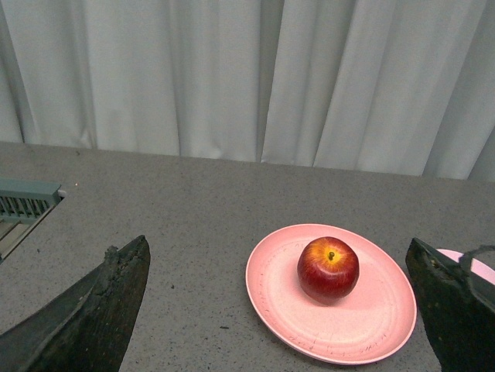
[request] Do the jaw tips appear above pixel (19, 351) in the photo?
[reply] yes
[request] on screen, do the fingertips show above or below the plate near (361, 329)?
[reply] above
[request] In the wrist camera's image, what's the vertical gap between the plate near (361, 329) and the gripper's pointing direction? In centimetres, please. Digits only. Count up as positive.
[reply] -27.6
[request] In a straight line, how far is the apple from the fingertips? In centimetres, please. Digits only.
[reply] 30.8
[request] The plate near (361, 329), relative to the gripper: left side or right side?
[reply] right
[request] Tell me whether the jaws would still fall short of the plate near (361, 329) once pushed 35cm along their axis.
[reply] no
